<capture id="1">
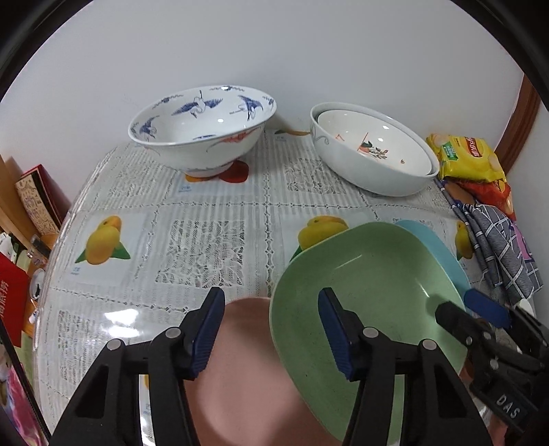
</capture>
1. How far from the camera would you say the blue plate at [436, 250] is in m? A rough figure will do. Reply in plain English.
The range from the camera to the blue plate at [436, 250] is 0.18 m.
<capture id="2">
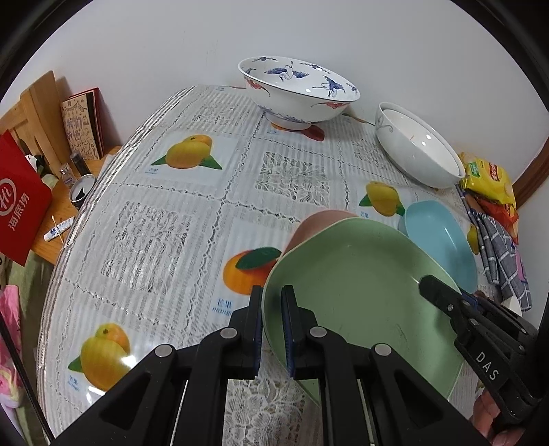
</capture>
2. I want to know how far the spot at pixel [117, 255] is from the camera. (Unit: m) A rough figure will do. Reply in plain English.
Seen from the camera, the spot at pixel [117, 255] lies at a depth of 0.16 m.
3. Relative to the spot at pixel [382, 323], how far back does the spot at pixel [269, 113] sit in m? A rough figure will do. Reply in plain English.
The spot at pixel [269, 113] sits deeper in the scene than the spot at pixel [382, 323], by 0.11 m.
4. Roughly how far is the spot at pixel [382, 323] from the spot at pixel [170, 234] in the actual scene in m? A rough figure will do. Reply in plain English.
Between the spot at pixel [382, 323] and the spot at pixel [170, 234], the distance is 0.20 m.
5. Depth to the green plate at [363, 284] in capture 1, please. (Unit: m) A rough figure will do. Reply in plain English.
In camera coordinates, the green plate at [363, 284] in capture 1 has a depth of 0.14 m.
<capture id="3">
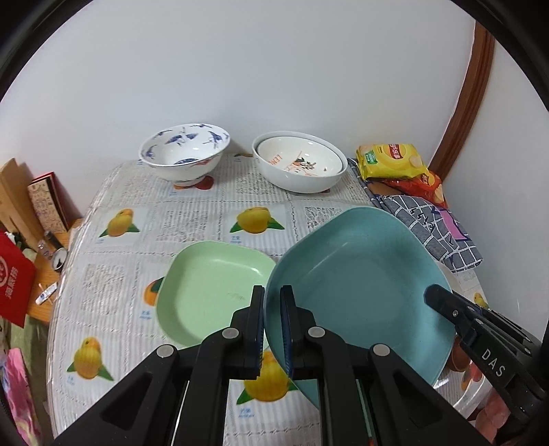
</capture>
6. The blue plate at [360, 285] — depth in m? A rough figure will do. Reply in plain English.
The z-distance from the camera to the blue plate at [360, 285] is 0.14 m.
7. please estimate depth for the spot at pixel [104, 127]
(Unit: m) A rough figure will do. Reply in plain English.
Measured from the camera, the spot at pixel [104, 127] is 0.35 m away.
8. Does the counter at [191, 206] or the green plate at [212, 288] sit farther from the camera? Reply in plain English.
Between the counter at [191, 206] and the green plate at [212, 288], the object deeper in the scene is the counter.
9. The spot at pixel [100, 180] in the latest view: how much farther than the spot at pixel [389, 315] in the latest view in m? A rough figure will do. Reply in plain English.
Along the optical axis, the spot at pixel [100, 180] in the latest view lies beyond the spot at pixel [389, 315] in the latest view by 0.31 m.
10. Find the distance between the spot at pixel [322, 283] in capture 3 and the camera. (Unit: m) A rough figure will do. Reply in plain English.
In camera coordinates, the spot at pixel [322, 283] in capture 3 has a depth of 0.14 m.
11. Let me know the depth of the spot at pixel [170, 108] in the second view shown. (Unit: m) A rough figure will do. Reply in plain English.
In camera coordinates, the spot at pixel [170, 108] in the second view shown has a depth of 0.27 m.
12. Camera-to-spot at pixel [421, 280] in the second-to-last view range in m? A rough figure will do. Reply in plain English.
The distance between the camera and the spot at pixel [421, 280] in the second-to-last view comes out to 0.14 m.
